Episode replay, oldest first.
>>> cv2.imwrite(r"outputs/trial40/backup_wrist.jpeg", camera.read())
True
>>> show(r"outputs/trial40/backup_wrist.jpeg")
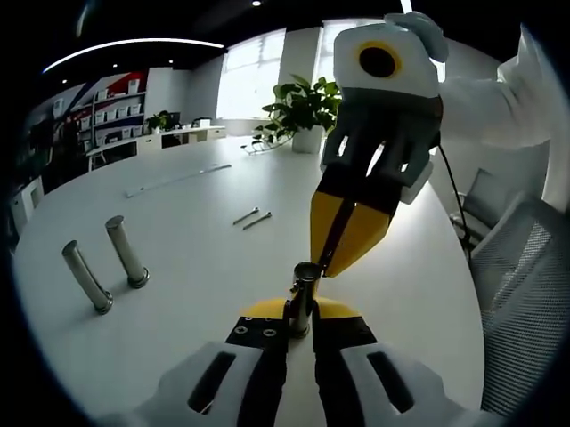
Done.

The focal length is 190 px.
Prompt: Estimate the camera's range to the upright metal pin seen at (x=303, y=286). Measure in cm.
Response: It's about 9.1 cm away.

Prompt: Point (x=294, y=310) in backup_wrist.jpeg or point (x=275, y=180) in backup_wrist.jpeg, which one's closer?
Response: Point (x=294, y=310) in backup_wrist.jpeg, I think.

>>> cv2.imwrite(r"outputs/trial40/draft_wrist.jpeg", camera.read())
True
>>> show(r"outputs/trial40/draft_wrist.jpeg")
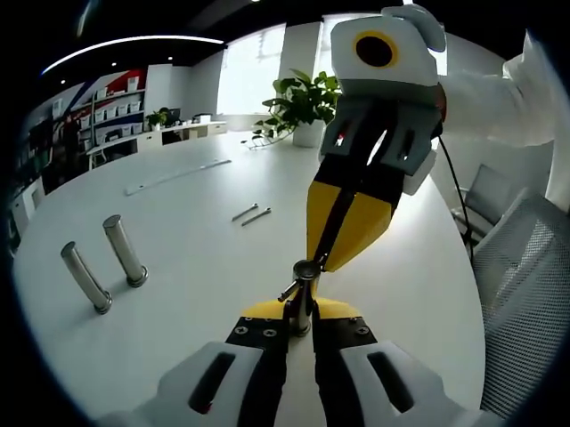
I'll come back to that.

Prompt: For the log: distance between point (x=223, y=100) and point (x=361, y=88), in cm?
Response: 426.2 cm

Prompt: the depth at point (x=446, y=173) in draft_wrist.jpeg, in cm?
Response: It's 167.7 cm away.

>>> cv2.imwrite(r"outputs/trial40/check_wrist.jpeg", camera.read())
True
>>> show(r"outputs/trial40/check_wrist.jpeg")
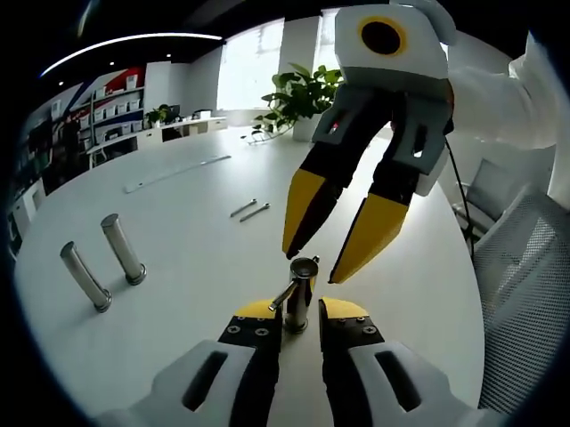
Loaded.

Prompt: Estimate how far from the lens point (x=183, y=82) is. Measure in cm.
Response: 345.4 cm, roughly.

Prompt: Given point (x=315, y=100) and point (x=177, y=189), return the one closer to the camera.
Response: The closer one is point (x=177, y=189).

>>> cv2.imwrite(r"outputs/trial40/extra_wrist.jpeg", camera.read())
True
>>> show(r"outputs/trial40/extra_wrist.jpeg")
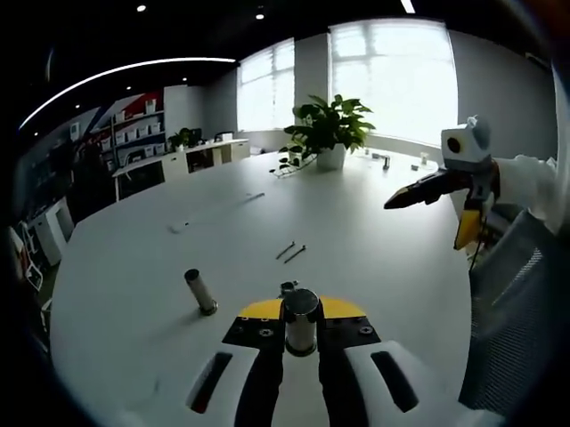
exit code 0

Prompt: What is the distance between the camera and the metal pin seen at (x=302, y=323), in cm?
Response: It's roughly 9.8 cm from the lens.

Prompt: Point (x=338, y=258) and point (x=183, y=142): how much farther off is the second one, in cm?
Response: Around 227.4 cm deeper.

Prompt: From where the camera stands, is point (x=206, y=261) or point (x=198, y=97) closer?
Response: Pretty sure it's point (x=206, y=261).

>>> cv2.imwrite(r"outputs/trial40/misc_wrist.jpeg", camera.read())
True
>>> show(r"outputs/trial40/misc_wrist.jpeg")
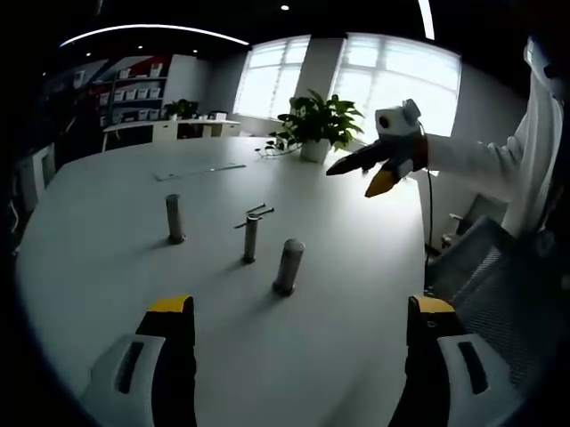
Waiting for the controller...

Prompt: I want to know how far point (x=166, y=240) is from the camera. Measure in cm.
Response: Depth: 21.5 cm.

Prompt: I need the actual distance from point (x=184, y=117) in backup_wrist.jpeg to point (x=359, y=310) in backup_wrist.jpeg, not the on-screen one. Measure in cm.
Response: Roughly 580.7 cm in a straight line.

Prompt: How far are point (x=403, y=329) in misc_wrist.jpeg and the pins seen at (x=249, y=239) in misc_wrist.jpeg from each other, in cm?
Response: approx 21.8 cm

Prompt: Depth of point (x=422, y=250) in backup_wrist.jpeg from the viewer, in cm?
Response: 22.7 cm or so.

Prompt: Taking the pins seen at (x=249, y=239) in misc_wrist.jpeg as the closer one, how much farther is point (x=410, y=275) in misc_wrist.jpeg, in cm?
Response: Depth difference is 5.9 cm.

